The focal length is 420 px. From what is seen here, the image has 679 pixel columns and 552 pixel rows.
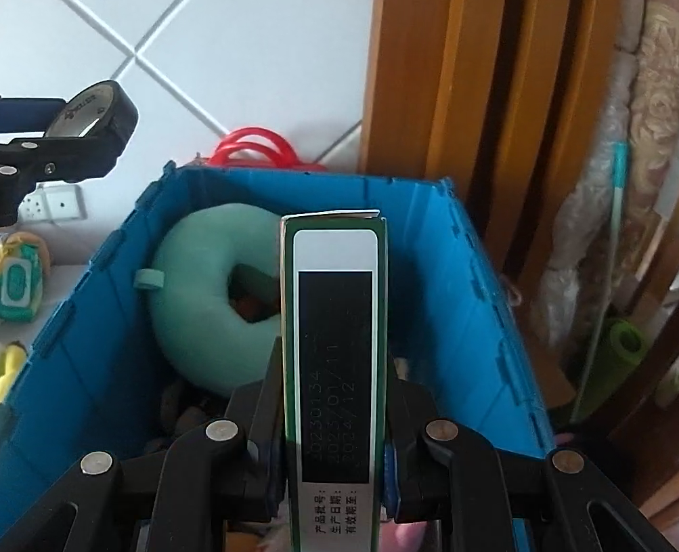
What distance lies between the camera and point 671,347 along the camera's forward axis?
72.1cm

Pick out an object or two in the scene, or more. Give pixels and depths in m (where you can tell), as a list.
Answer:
- tape [84,111]
- medicine box [334,388]: 0.082 m
- teal ring cushion [198,294]
- rolled mat [658,103]: 0.673 m

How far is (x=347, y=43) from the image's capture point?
680 millimetres

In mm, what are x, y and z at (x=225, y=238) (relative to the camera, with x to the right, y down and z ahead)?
(-138, -45, 490)

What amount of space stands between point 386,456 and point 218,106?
0.76 m

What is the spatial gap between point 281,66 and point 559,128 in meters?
0.55

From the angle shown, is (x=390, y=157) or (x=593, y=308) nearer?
(x=390, y=157)

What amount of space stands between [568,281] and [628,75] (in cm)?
53.3

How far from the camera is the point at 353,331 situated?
0.08m

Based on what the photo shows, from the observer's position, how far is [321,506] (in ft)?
0.27

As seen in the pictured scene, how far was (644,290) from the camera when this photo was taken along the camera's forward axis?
1037mm

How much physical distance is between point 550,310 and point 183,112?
985 millimetres

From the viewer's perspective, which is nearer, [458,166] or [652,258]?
[458,166]

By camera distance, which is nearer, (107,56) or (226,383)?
(226,383)

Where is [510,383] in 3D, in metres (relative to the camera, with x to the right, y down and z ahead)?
(0.132, 0.085, 0.298)

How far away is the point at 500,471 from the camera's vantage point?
0.225ft

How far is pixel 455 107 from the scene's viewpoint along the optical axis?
0.64m

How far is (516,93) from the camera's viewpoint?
64.6cm
